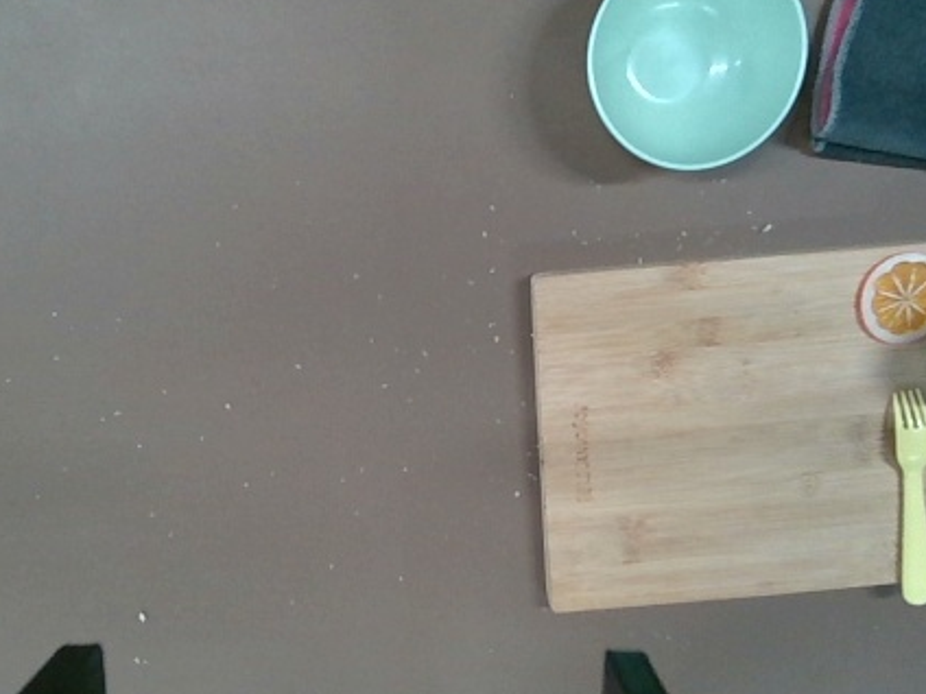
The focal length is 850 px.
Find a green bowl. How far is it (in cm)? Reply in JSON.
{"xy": [697, 44], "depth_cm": 48.8}
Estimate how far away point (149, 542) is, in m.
0.59
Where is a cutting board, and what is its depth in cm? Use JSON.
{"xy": [715, 426], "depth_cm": 55.2}
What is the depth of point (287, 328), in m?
0.55
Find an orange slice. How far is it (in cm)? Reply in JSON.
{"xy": [905, 293], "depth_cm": 52.5}
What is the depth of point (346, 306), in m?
0.55
